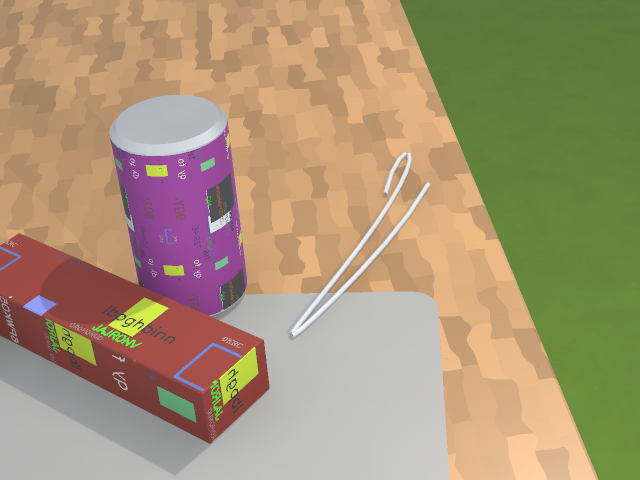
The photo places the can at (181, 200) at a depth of 593 millimeters.
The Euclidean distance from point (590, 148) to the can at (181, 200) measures 1485 millimeters.
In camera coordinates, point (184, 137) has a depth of 581 millimeters.
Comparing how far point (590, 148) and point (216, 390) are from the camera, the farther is point (590, 148).
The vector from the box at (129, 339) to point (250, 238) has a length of 158 millimeters.
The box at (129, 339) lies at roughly 577 millimeters from the camera.
